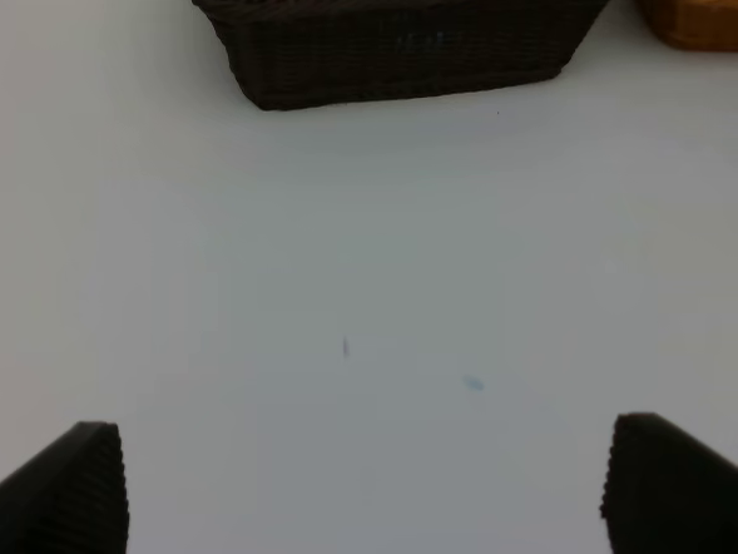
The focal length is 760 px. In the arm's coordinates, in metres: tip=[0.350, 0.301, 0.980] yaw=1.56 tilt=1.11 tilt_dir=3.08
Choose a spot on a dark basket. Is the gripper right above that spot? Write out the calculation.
Dark basket: at (412, 40)
Spot straight below the gripper: below the image
Error right in the image: about 0.056 m
Error up in the image: about 0.342 m
Image right, in the arm's axes = (cos(yaw), sin(yaw)) = (cos(1.56), sin(1.56)) = (0.011, 1.000)
Image up, in the arm's axes = (-sin(yaw), cos(yaw)) = (-1.000, 0.011)
Move = error right * image right + error up * image up = 0.056 * (0.011, 1.000) + 0.342 * (-1.000, 0.011) = (-0.341, 0.060) m
Goal = tip + move = (0.350, 0.301) + (-0.341, 0.060) = (0.009, 0.361) m
Length of the move = sqrt((-0.341)^2 + 0.060^2) = 0.346 m
Lined up (within 0.02 m)? 0.346 >= 0.02, so no
